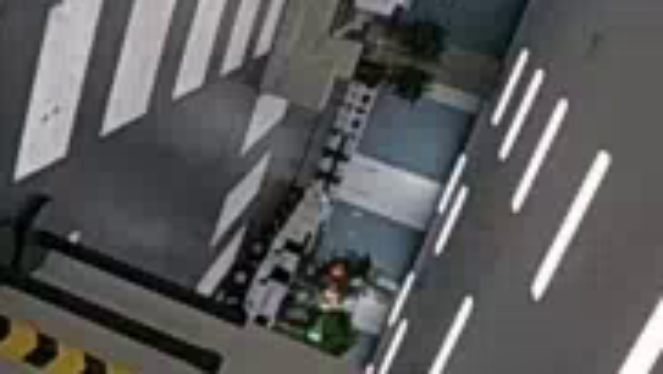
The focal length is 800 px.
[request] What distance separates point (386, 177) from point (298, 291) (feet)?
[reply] approx 18.6 feet
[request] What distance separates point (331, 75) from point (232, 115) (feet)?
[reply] approx 4.6 feet
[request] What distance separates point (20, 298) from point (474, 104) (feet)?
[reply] approx 45.3 feet
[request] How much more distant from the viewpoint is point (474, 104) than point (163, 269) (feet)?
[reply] Looks like 33.8 feet.
